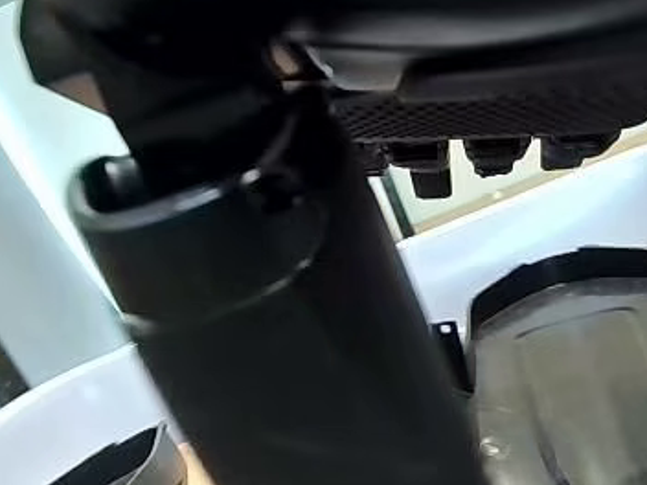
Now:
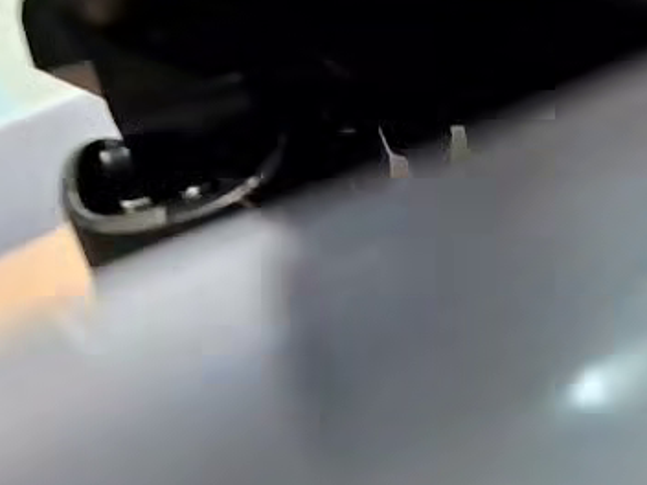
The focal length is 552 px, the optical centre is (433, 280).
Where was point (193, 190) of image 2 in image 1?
moved
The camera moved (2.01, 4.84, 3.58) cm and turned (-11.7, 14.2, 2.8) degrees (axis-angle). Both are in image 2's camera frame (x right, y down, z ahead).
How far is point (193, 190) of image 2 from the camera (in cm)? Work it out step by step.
Match in image 1: it moved, so can't triangulate
Depth by eye ≈ 7.7 cm
